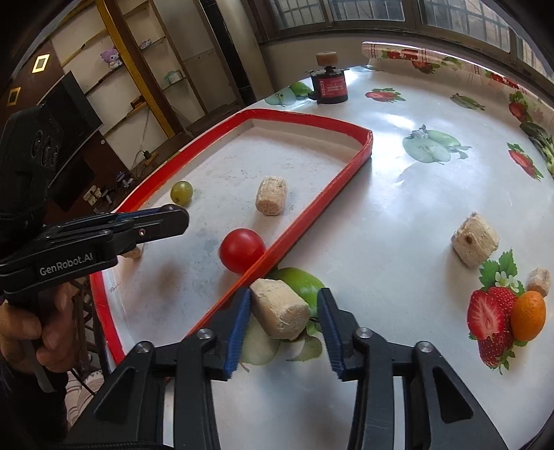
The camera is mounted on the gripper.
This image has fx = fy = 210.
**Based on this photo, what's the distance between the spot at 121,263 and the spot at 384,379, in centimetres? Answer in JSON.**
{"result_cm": 26.5}

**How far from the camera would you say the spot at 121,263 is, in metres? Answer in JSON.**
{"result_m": 0.197}

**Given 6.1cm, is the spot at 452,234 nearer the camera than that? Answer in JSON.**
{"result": false}

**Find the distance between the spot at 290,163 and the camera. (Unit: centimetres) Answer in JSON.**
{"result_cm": 21.5}

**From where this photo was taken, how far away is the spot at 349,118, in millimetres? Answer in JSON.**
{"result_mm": 256}

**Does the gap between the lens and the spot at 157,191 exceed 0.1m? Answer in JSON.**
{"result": true}

